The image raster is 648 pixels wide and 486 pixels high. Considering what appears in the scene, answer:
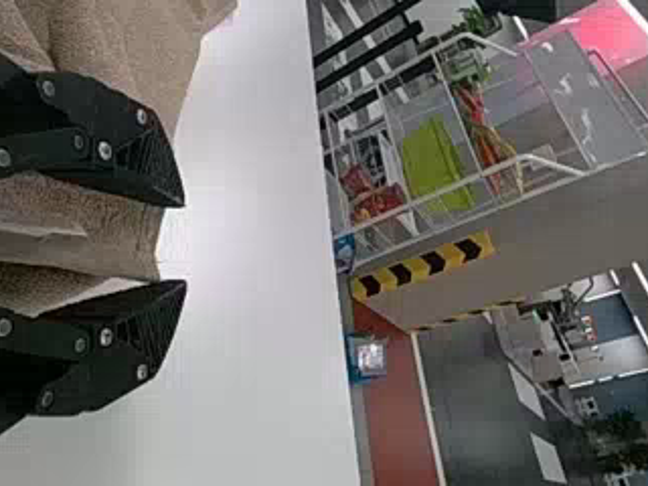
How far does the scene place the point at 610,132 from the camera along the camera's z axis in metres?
1.559

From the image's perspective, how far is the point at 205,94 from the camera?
0.409 meters

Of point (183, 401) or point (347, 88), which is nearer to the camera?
point (183, 401)

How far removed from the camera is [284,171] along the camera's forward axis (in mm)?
484

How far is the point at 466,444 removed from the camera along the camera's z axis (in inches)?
129.38

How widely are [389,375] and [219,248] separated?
2.374 metres

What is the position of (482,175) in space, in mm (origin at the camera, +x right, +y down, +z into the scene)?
(550, -235, 1501)

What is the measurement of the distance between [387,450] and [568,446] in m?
7.784

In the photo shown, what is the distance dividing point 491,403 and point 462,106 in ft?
11.892

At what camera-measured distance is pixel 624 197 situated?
189.8 centimetres

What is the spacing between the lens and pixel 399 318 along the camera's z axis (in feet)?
9.096

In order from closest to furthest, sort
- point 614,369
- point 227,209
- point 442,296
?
point 227,209
point 442,296
point 614,369

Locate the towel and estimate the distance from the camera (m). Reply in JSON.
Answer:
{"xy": [71, 227], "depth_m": 0.216}

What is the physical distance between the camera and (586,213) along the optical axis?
198.2 centimetres

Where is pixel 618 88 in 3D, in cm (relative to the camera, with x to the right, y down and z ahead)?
(133.6, -70.3, 193.2)

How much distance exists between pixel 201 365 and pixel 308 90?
1.569 ft

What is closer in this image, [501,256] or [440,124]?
[440,124]

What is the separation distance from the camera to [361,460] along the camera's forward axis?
191.4cm
